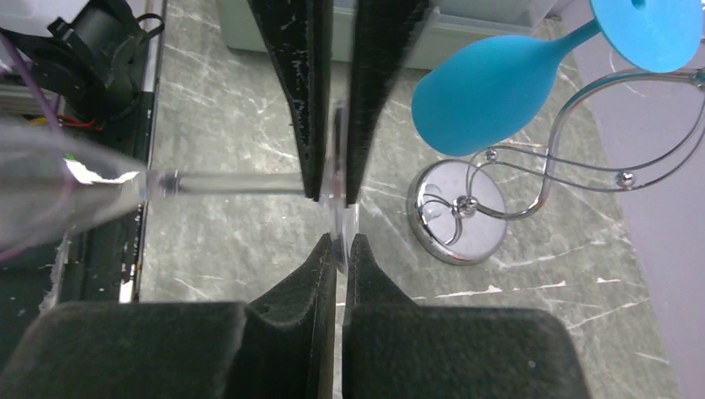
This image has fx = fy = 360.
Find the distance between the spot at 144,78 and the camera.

42.7 cm

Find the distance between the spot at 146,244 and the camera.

37.6 cm

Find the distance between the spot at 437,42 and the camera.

48.4 cm

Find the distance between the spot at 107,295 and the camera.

35.1 cm

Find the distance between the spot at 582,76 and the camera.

67.7 cm

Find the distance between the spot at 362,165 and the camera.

10.7 cm

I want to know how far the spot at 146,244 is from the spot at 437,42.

43.1 cm

